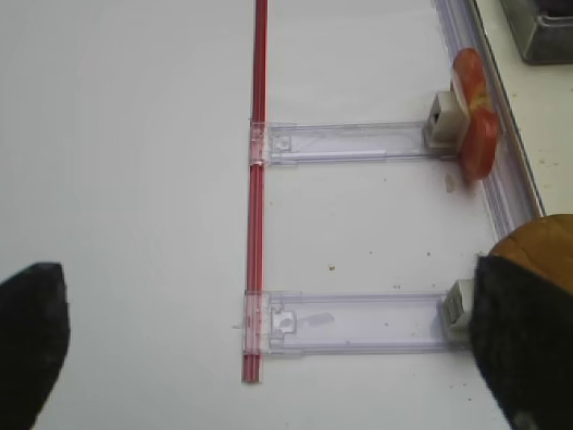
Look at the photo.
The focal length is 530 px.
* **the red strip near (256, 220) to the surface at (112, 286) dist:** 10.6 cm
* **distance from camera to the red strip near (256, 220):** 37.6 cm
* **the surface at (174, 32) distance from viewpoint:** 47.5 cm
